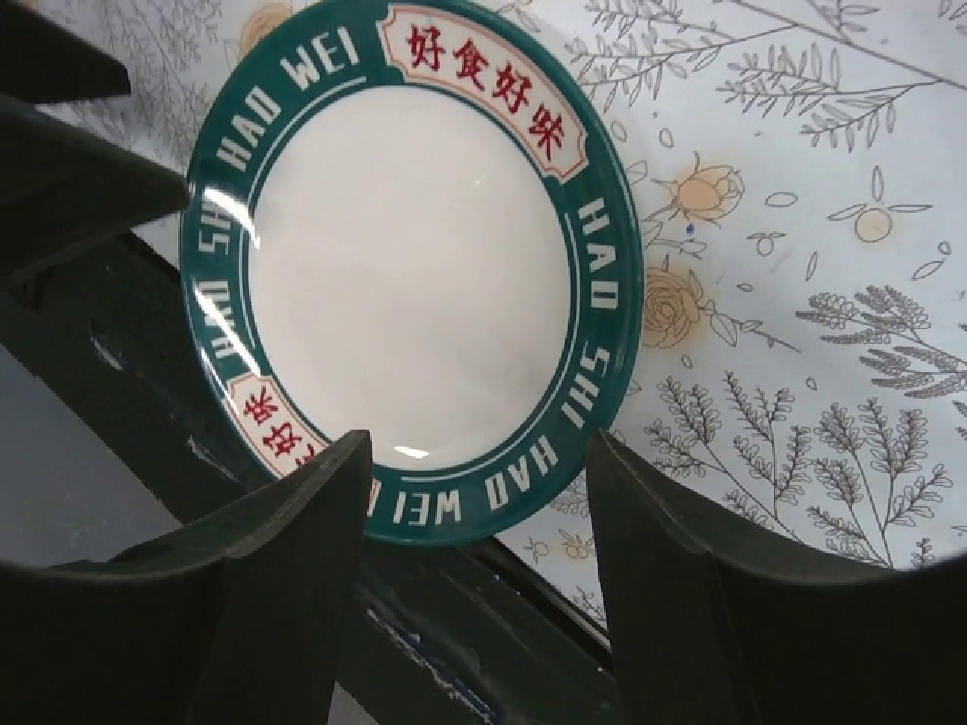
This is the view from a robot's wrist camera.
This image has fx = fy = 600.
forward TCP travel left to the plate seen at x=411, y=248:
0.104 m.
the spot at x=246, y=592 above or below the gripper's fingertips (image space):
Below.
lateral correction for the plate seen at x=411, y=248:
Left.
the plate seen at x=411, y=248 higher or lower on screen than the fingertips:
Higher.
